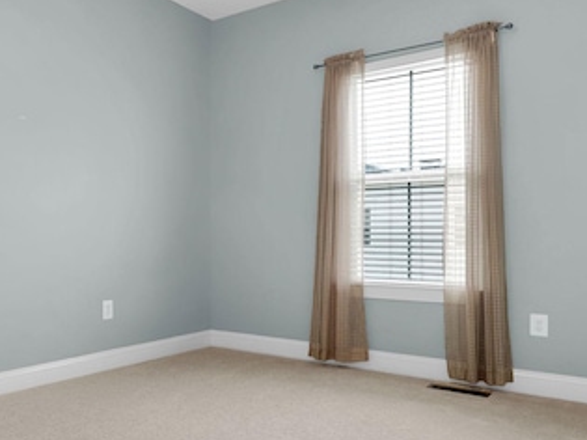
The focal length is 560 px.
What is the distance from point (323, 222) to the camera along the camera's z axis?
12.7 feet

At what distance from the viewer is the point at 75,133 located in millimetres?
3296

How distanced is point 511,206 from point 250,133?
1.86 metres

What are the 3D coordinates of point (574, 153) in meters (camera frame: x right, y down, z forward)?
(1.46, -0.35, 3.34)

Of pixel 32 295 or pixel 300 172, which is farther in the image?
pixel 300 172

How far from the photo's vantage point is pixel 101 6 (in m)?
3.51

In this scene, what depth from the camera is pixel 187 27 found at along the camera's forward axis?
4.31m

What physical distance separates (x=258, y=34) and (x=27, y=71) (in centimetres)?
190

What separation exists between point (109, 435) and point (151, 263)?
5.73 ft

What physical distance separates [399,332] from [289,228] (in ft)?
3.41

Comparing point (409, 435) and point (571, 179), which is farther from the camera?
point (571, 179)

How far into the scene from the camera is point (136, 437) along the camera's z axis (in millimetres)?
2259

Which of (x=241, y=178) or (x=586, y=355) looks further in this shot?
(x=241, y=178)

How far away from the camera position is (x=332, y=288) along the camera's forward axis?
3.82m

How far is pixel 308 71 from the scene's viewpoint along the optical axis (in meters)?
4.11

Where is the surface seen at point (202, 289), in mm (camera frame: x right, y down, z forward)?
(-741, 558, 4363)

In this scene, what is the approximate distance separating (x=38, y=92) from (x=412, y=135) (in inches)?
92.5

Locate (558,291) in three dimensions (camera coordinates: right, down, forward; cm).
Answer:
(139, 40, 335)

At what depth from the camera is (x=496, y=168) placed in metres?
3.44

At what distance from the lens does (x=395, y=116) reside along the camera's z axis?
386cm

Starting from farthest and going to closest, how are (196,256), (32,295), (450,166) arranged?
(196,256) → (450,166) → (32,295)

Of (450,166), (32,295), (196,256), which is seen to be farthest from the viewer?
(196,256)

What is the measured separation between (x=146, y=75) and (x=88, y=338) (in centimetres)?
189
